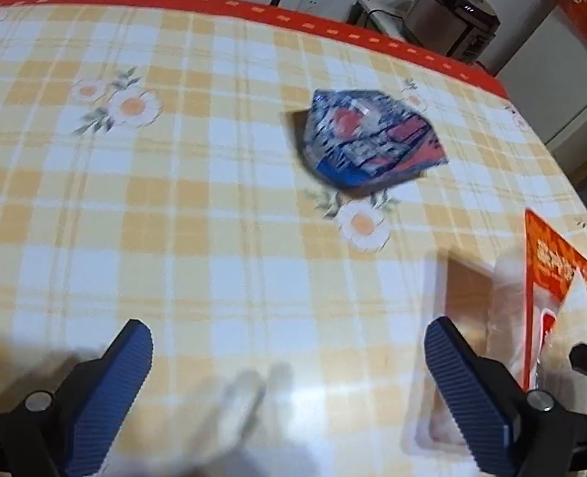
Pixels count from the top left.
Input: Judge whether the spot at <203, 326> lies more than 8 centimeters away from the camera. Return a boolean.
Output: true
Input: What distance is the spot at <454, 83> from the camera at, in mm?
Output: 408 millimeters
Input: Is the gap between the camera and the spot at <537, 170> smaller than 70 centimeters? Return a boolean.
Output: true
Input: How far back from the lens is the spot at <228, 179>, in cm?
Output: 23.3 centimeters
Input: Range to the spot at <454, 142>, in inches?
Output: 13.5 inches
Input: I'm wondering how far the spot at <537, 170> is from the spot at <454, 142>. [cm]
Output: 13.5 centimeters
